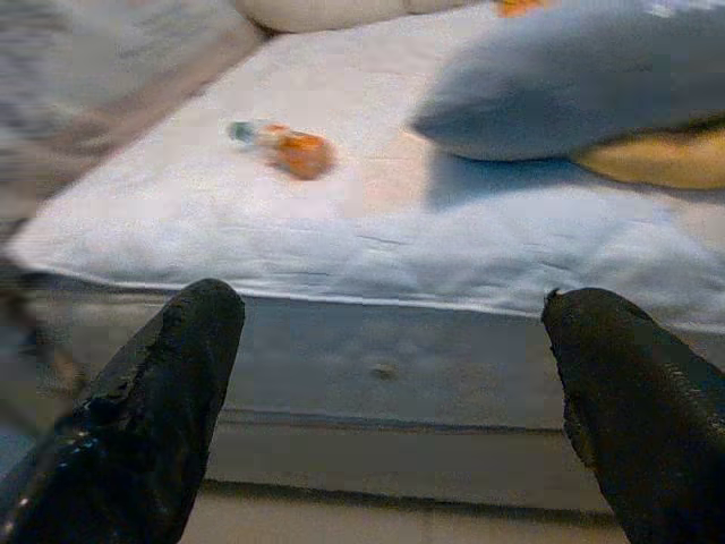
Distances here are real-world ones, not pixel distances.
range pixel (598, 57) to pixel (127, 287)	57 cm
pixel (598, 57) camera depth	41 cm
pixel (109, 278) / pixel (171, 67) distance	62 cm
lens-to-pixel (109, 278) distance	58 cm
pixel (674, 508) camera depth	6 cm
